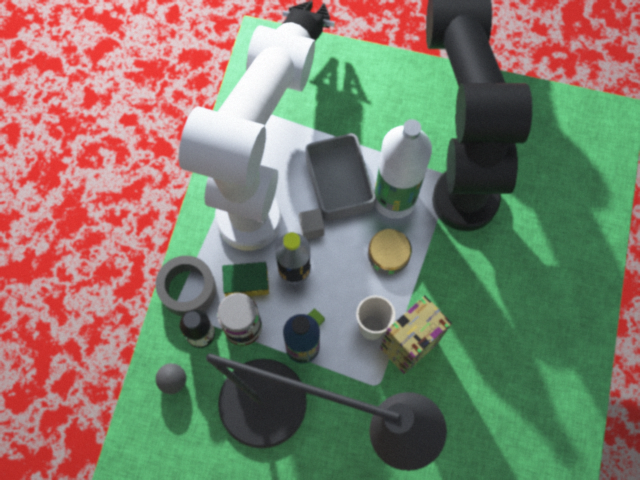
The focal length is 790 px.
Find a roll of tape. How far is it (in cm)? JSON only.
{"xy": [178, 268], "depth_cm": 153.1}
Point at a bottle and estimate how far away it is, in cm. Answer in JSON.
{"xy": [402, 169], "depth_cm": 137.7}
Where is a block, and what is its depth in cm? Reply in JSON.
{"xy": [311, 224], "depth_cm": 154.7}
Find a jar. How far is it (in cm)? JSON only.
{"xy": [240, 319], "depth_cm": 140.0}
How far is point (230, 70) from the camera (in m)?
1.711
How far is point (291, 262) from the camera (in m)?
1.434
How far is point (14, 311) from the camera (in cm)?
235.6
